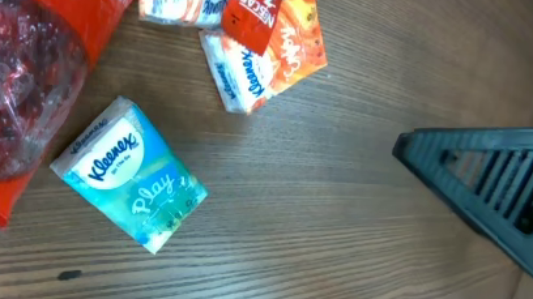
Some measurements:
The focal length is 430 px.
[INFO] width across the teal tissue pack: 0.048 m
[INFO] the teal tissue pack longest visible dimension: 0.072 m
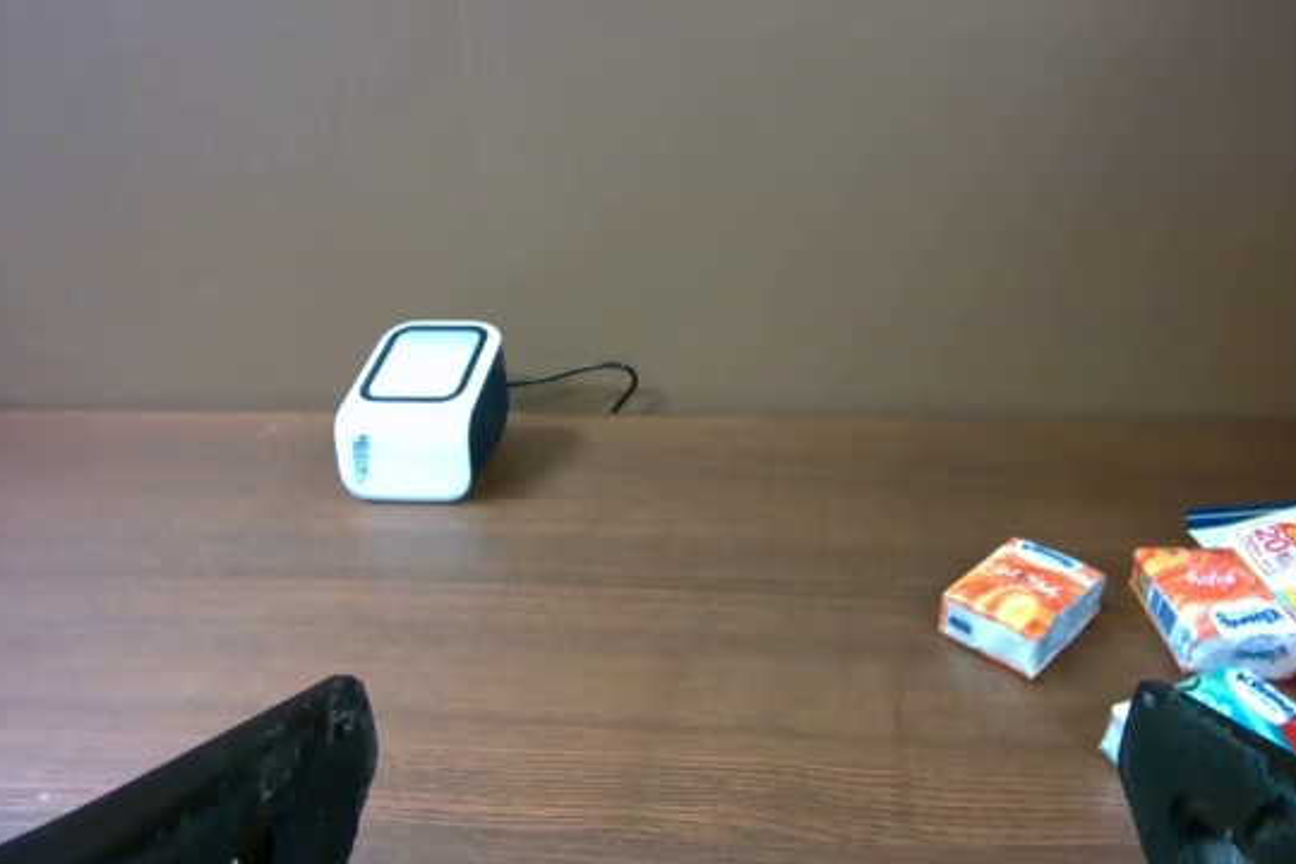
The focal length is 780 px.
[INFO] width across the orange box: 0.063 m
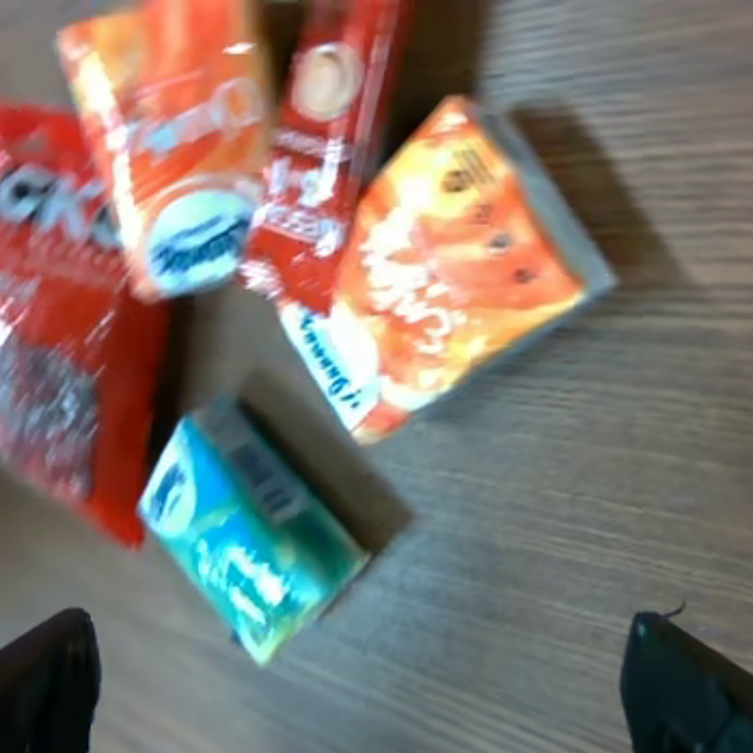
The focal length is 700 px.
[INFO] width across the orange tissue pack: 0.059 m
